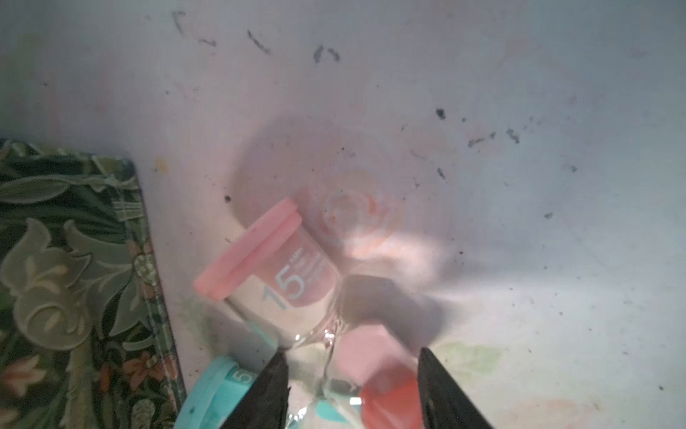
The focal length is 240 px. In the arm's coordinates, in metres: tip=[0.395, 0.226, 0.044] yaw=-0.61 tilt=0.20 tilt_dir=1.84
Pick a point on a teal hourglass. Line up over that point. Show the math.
Teal hourglass: pixel (218, 394)
Where the gripper would land: (354, 308)
Offset right in the image: about -0.067 m
Offset up in the image: about -0.042 m
Image right, in the arm's axes = (cos(yaw), sin(yaw)) = (cos(-0.61), sin(-0.61)) = (0.820, -0.573)
Image up, in the arm's axes = (-sin(yaw), cos(yaw)) = (0.573, 0.820)
Move = offset right * image right + offset up * image up = -0.067 * (0.820, -0.573) + (-0.042) * (0.573, 0.820) = (-0.079, 0.004) m
Target = tip + move = (0.395, 0.226) + (-0.079, 0.004) = (0.316, 0.230) m
Length of the move = sqrt((-0.079)^2 + 0.004^2) = 0.079 m
Lined up before moving (within 0.02 m)? 0.079 >= 0.02, so no
